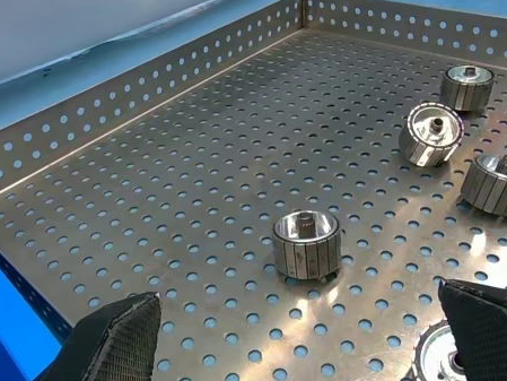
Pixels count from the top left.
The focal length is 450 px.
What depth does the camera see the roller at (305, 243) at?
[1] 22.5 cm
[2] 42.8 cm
1

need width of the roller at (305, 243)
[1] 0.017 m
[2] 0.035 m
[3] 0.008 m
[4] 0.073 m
2

